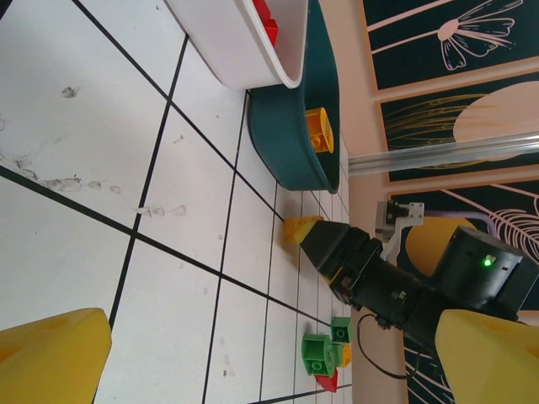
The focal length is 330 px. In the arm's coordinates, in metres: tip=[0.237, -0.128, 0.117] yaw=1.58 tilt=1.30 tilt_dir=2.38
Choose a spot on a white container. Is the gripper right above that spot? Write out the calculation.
White container: at (225, 29)
Where the gripper would land: (22, 318)
Error right in the picture ~ 0.075 m
Error up in the picture ~ 0.199 m
Picture right, in the arm's axes = (cos(yaw), sin(yaw)) = (cos(1.58), sin(1.58)) = (-0.009, 1.000)
Picture up, in the arm's axes = (-sin(yaw), cos(yaw)) = (-1.000, -0.009)
Move = error right * picture right + error up * picture up = 0.075 * (-0.009, 1.000) + 0.199 * (-1.000, -0.009) = (-0.200, 0.073) m
Target = tip + move = (0.237, -0.128) + (-0.200, 0.073) = (0.037, -0.055) m
Length of the move = sqrt((-0.200)**2 + 0.073**2) = 0.213 m
Lined up (within 0.02 m)? 0.213 >= 0.02, so no
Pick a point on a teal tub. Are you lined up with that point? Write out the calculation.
Teal tub: at (278, 107)
Where the gripper would land: (22, 318)
Error right in the picture ~ 0.174 m
Error up in the picture ~ 0.192 m
Picture right, in the arm's axes = (cos(yaw), sin(yaw)) = (cos(1.58), sin(1.58)) = (-0.009, 1.000)
Picture up, in the arm's axes = (-sin(yaw), cos(yaw)) = (-1.000, -0.009)
Move = error right * picture right + error up * picture up = 0.174 * (-0.009, 1.000) + 0.192 * (-1.000, -0.009) = (-0.194, 0.172) m
Target = tip + move = (0.237, -0.128) + (-0.194, 0.172) = (0.043, 0.044) m
Length of the move = sqrt((-0.194)**2 + 0.172**2) = 0.259 m
Lined up (within 0.02 m)? 0.259 >= 0.02, so no
